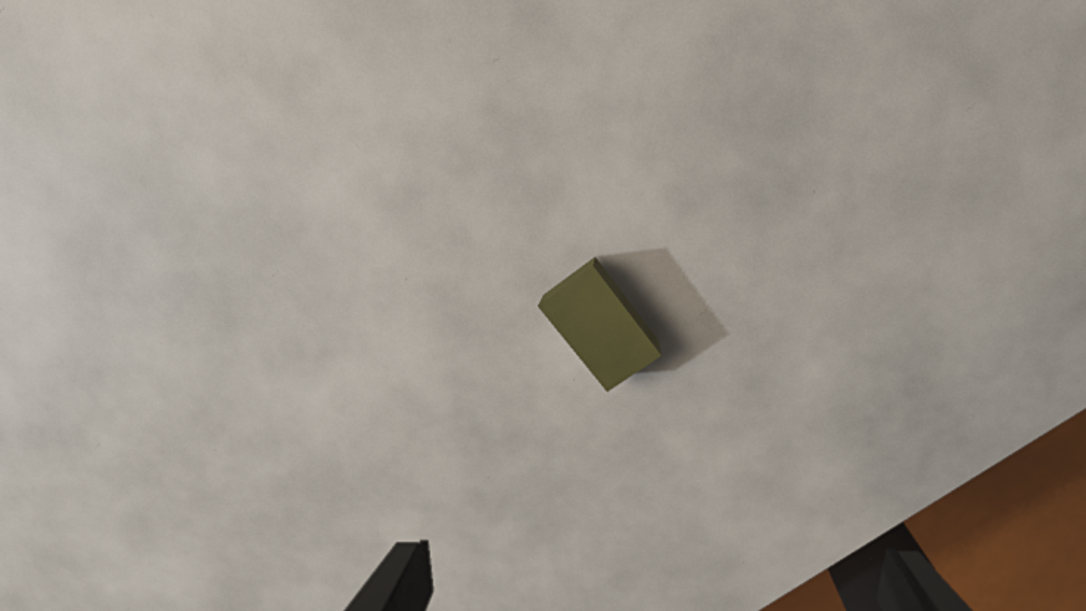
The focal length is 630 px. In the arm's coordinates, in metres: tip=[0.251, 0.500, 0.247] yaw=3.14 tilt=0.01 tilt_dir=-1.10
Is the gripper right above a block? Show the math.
Block: at (600, 324)
Spot straight below the gripper: (640, 310)
Offset right in the image ≈ -0.021 m
Offset up in the image ≈ -0.001 m
Image right, in the arm's axes = (cos(yaw), sin(yaw)) = (cos(3.14), sin(3.14)) = (-1.000, 0.002)
Image up, in the arm's axes = (-sin(yaw), cos(yaw)) = (-0.002, -1.000)
Move = offset right × image right + offset up × image up = -0.021 × (-1.000, 0.002) + (-0.001) × (-0.002, -1.000) = (0.021, 0.001) m
Target = tip + move = (0.251, 0.500) + (0.021, 0.001) = (0.272, 0.501) m
Length of the move = √(0.021² + 0.001²) = 0.021 m
Lined up (within 0.02 m)? 0.021 ≥ 0.02, so no
